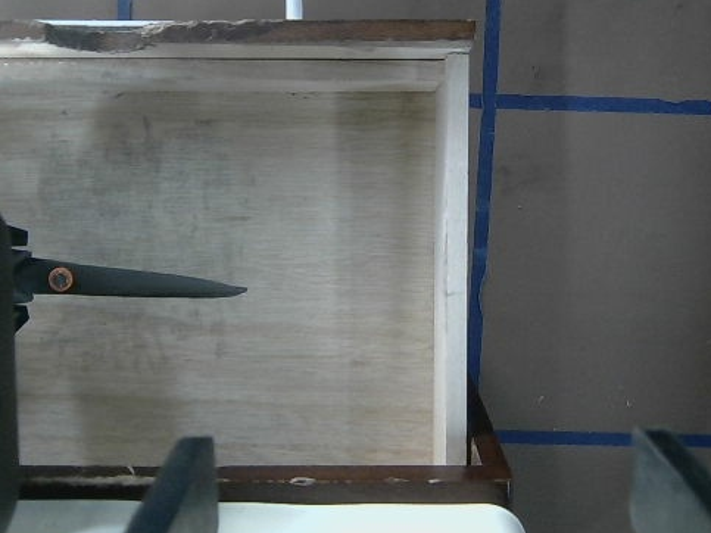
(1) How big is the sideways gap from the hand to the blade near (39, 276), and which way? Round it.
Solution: Left 15 centimeters
